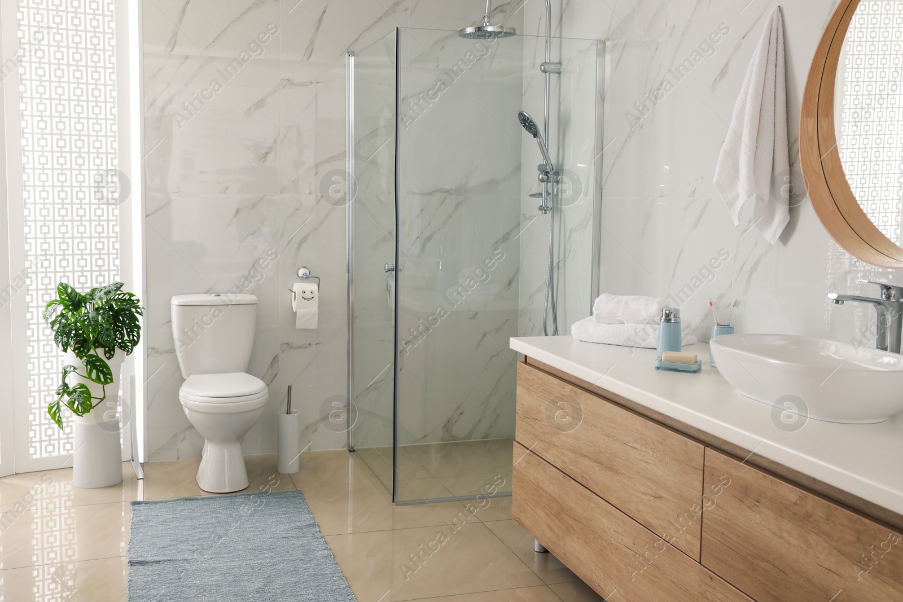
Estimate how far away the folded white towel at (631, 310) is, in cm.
233.2
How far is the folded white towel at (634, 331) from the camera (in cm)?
229.1
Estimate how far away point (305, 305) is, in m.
3.453
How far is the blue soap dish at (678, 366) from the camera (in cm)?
194.2
